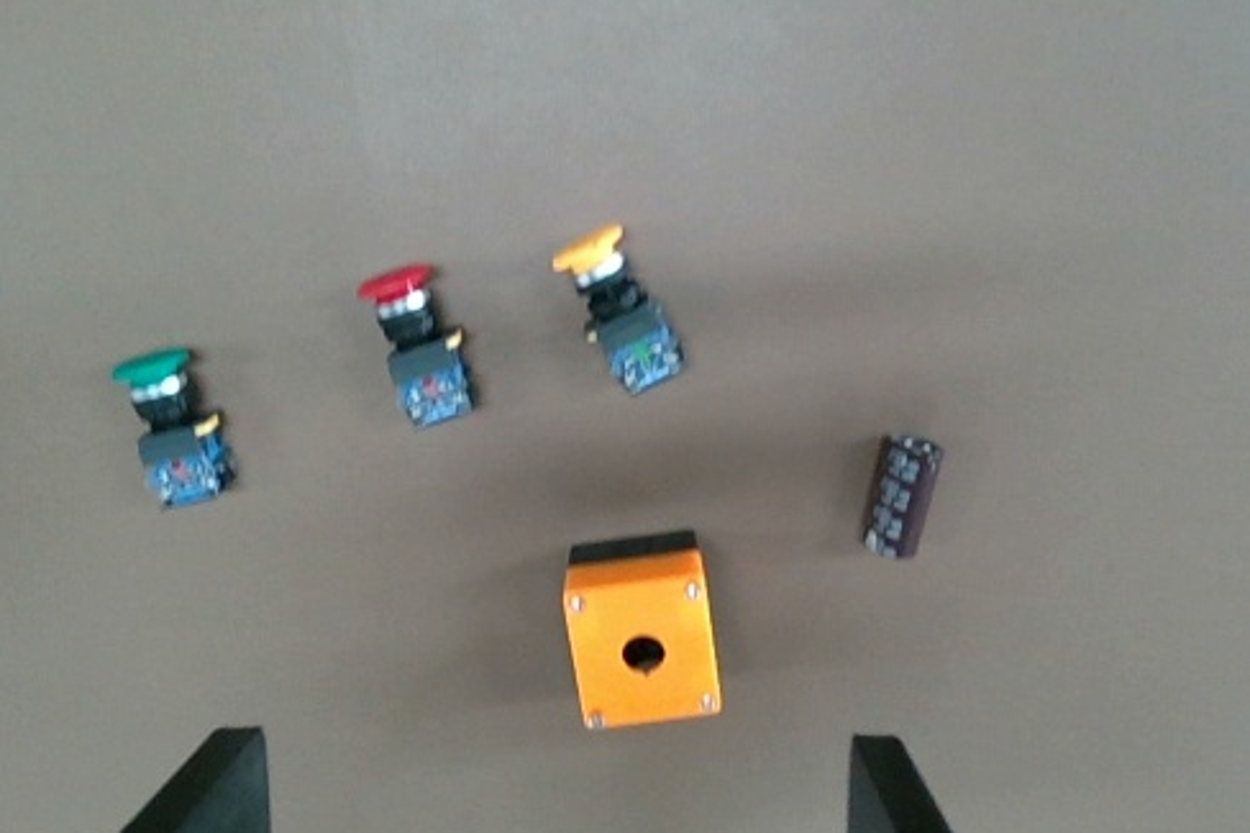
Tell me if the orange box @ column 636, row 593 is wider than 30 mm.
Yes
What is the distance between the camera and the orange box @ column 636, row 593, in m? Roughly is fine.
0.50 m
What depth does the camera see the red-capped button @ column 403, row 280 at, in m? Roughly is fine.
0.49 m
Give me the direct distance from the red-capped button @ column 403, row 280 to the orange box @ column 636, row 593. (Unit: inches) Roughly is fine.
8 in
